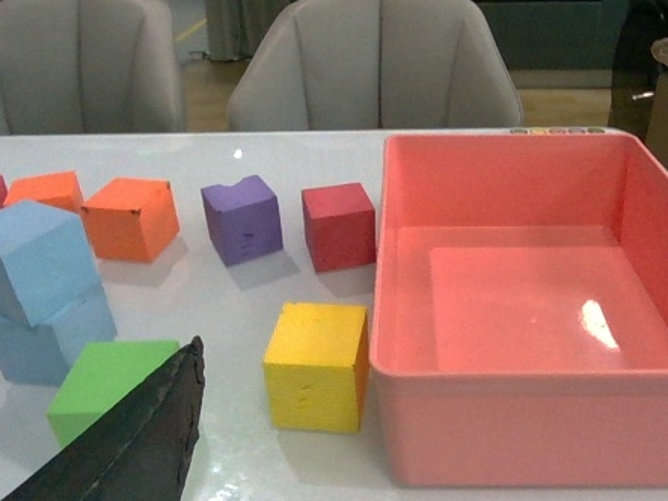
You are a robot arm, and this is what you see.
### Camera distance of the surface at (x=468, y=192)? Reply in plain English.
603 millimeters, roughly.

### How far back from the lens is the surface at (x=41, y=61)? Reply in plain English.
Approximately 1088 millimeters.

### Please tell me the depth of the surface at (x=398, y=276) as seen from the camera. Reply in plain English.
561 millimeters from the camera.

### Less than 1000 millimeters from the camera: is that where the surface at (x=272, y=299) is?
yep

